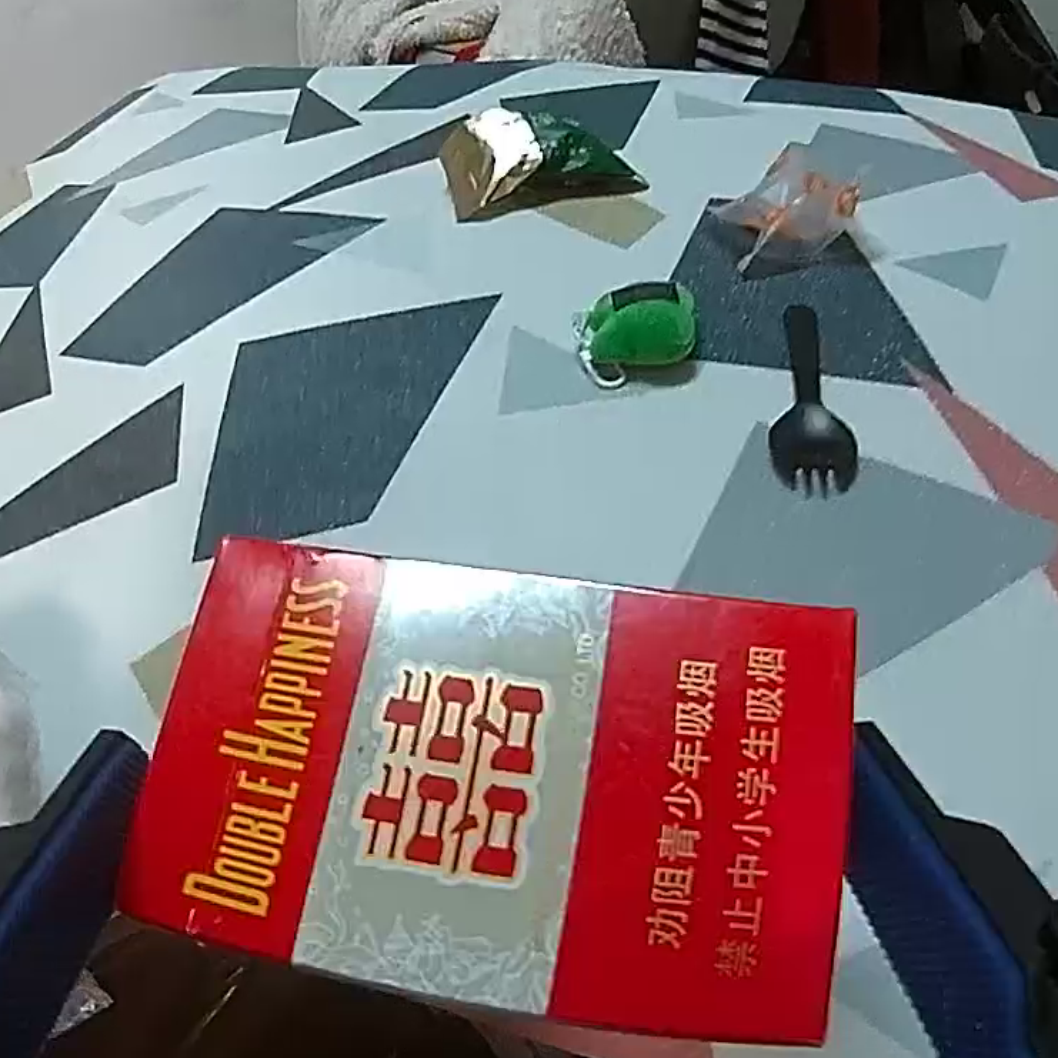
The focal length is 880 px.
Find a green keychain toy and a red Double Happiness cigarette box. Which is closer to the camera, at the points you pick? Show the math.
Green keychain toy: pixel (643, 323), depth ≈ 29.9 cm
Red Double Happiness cigarette box: pixel (571, 800), depth ≈ 9.6 cm
Depths: 9.6 < 29.9
Closer to the camera: red Double Happiness cigarette box
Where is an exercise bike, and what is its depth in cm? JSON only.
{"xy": [960, 33], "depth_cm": 92.0}
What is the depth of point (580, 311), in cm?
34.4
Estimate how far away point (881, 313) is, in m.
0.320
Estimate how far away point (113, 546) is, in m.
0.283
